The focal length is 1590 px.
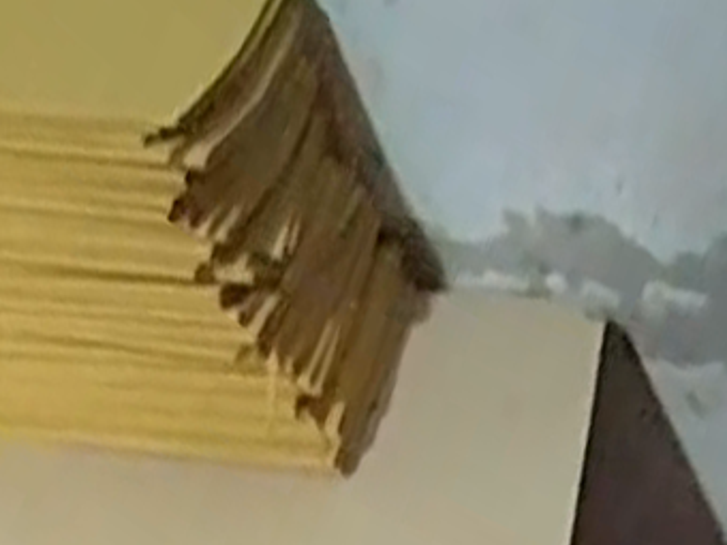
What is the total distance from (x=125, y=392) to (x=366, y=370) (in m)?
0.107

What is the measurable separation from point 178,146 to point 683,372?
31.4cm

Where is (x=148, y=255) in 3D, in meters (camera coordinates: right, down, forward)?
(-0.077, -0.006, 0.581)

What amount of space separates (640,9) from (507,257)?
12.9 cm

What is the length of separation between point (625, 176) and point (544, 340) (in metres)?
0.086

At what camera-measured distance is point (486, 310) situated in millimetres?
731

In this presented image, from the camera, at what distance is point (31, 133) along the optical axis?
1.860ft

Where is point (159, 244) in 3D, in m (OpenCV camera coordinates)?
(-0.073, -0.010, 0.577)

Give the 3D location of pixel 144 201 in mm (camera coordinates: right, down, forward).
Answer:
(-77, -25, 566)

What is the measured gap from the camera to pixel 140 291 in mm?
595

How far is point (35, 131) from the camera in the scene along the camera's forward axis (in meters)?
0.566

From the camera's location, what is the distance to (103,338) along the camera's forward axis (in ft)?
2.022

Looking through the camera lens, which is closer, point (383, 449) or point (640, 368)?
point (383, 449)

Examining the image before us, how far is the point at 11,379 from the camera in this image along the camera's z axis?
64.1 centimetres

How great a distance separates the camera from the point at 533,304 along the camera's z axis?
0.736 m

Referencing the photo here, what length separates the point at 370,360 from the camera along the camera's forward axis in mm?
686

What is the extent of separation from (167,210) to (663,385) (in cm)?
30.8

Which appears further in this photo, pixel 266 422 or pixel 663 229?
pixel 663 229

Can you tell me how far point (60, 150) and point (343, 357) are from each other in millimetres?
162

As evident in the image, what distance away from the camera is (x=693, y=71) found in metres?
0.707

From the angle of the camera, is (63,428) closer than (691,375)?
Yes
